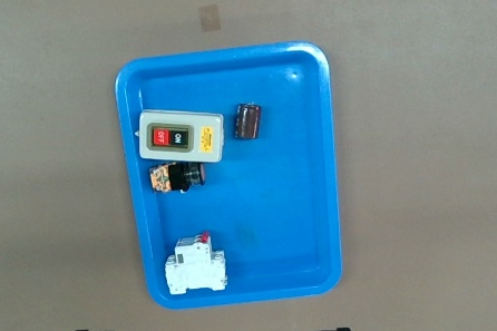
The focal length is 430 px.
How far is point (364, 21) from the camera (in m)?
0.54
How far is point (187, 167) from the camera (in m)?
0.55
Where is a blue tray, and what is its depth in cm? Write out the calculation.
Pixel: (266, 201)
Endpoints: (218, 51), (246, 301)
Span in the image = √((246 - 218)² + (301 - 51)²) = 252 px
Real span ≈ 33.0 cm
Distance from the camera = focal length × real span / span in the image = 430 × 33.0 / 252 = 56.3 cm
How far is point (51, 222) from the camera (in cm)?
59.1
